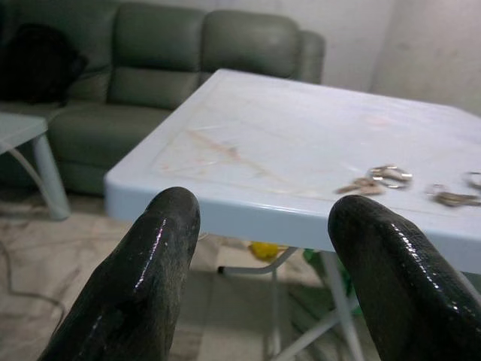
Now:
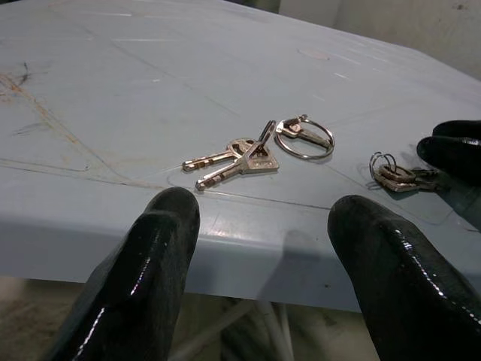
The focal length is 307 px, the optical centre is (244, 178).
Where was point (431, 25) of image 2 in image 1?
[463, 85]
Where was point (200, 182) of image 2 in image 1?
hidden
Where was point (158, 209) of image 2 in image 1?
on the gripper
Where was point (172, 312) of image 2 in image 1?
on the gripper
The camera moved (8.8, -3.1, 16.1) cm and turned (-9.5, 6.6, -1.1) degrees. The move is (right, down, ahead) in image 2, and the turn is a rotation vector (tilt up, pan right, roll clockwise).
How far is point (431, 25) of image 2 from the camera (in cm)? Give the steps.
Match in image 1: (463, 85)
Lens distortion: small
Without the rotation = (463, 85) rotated by (9.5, -6.6, 1.1) degrees = (427, 39)
Shift in y = 39 − 25 = 14 px
Pixels from centre = 39 − 178 = -139 px
Depth = (focal length × move down − pixels from centre × move ahead) ÷ shift = (307 × (-3.1) − (-139) × 16.1) ÷ 14 = (-951.7 − (-2237.9)) ÷ 14 = 1286.2 ÷ 14 = 91.9 cm
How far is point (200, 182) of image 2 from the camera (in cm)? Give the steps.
Match in image 1: hidden, so can't triangulate
Depth ≈ 14.6 cm
